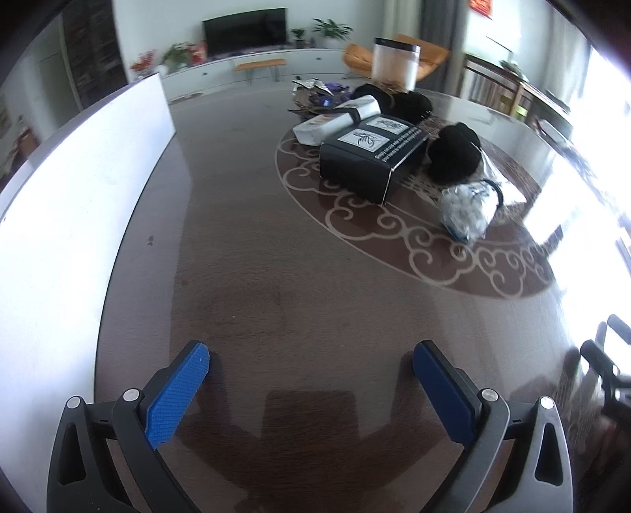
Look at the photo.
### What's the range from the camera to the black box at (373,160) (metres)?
0.148 m

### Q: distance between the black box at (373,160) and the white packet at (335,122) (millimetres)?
70 mm

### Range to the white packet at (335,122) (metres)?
0.184 m

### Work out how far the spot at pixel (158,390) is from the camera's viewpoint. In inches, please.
2.6 in

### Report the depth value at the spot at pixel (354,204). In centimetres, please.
17.1 cm

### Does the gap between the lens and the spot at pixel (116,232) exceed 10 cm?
yes

